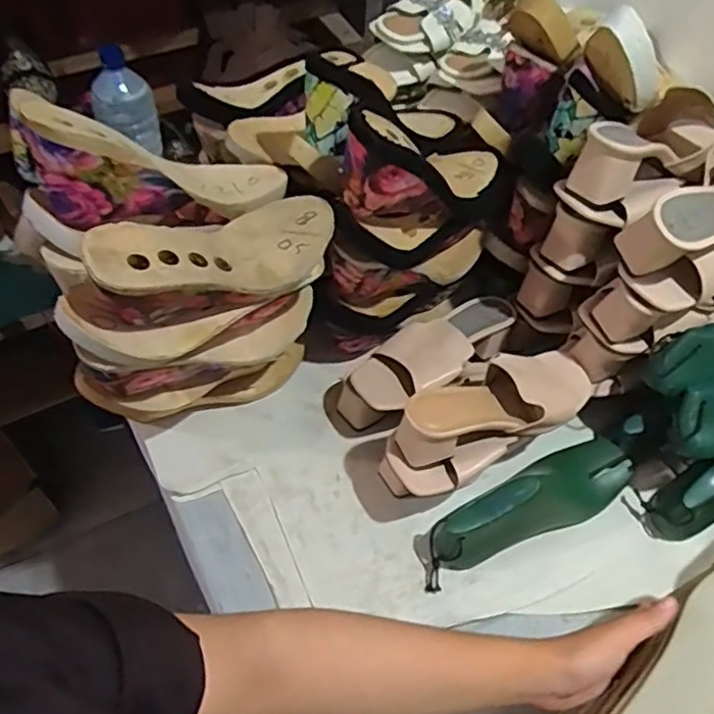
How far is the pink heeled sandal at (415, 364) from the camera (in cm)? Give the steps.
Endpoints: (336, 406), (512, 306)
Actual size ≈ 23.6 cm
Size in the image = √((512 − 336)² + (406 − 306)²) = 202 px
Focal length ≈ 650 px
Depth = focal length × actual size ÷ size in the image = 650 × 23.6 ÷ 202 = 75.9 cm
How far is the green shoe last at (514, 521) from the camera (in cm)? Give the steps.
Endpoints: (428, 555), (631, 460)
Actual size ≈ 23.9 cm
Size in the image = √((631 − 428)² + (555 − 460)²) = 224 px
Depth = focal length × actual size ÷ size in the image = 650 × 23.9 ÷ 224 = 69.4 cm
